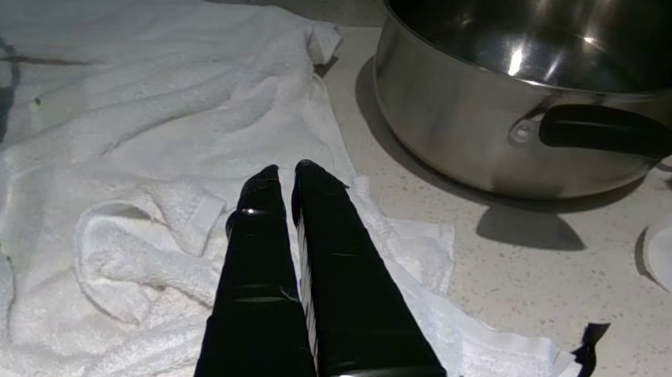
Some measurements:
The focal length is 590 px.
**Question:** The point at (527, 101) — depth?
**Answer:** 39.6 centimeters.

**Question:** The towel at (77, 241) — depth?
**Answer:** 35.9 centimeters.

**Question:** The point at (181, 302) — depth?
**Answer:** 33.4 centimeters.

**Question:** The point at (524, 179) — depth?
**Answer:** 43.8 centimeters.

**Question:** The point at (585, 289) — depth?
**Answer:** 41.8 centimeters.

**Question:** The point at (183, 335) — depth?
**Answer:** 29.6 centimeters.

